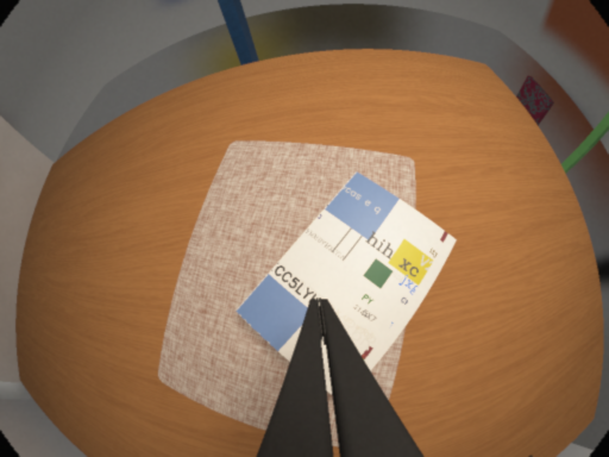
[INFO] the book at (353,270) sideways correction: Right: 4.2 cm.
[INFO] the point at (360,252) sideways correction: Right: 5.0 cm.
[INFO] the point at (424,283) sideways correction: Right: 11.4 cm.
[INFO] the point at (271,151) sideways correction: Left: 5.2 cm.
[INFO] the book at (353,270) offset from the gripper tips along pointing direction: 8.0 cm.
